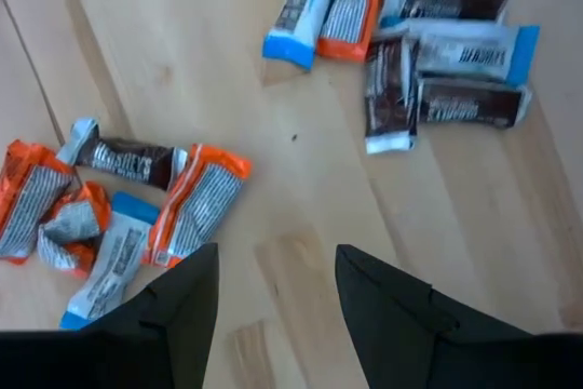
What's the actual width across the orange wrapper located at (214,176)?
3.5 cm.
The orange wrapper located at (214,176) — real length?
8.1 cm.
